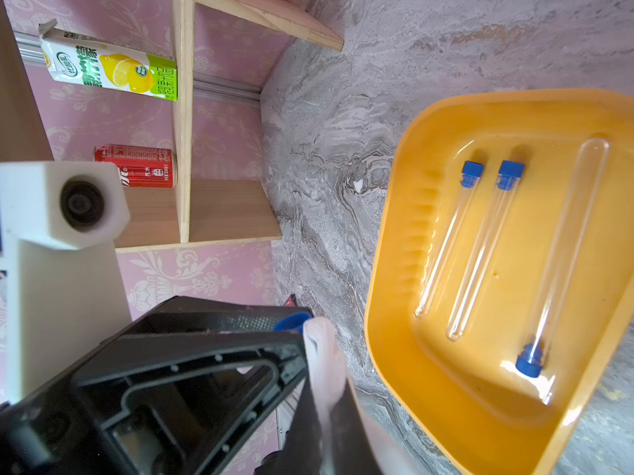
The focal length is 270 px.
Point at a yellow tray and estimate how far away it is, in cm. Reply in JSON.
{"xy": [457, 384], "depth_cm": 25.6}
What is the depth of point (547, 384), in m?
0.200
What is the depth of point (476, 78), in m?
0.237
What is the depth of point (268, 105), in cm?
66.6
